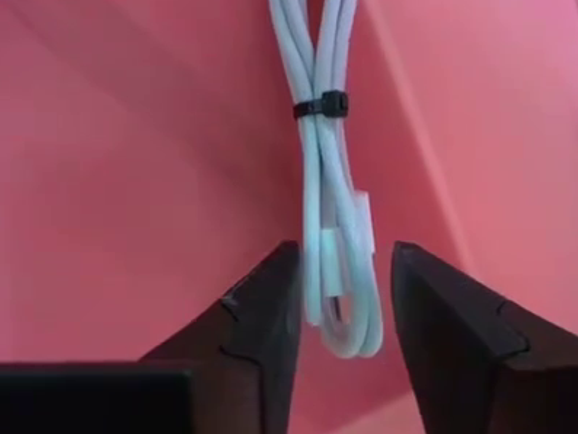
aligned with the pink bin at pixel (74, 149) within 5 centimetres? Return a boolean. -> false
